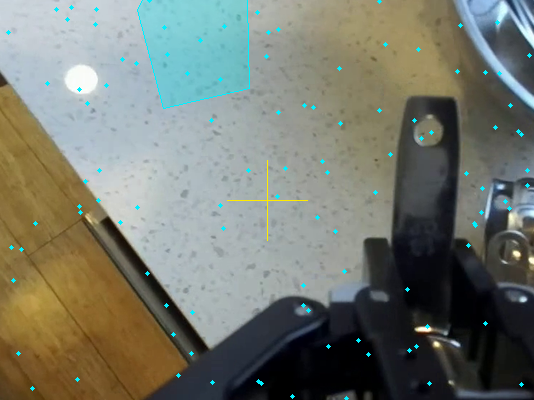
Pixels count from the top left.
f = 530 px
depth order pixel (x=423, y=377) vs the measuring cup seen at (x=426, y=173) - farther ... the measuring cup seen at (x=426, y=173)
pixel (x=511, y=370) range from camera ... 10.3 cm
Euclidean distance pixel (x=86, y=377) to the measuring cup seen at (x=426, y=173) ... 117.3 cm
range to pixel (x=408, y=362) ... 9.2 cm
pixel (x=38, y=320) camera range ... 119.2 cm
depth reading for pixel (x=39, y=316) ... 119.3 cm
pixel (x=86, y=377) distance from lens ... 116.2 cm
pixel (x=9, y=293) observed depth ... 120.4 cm
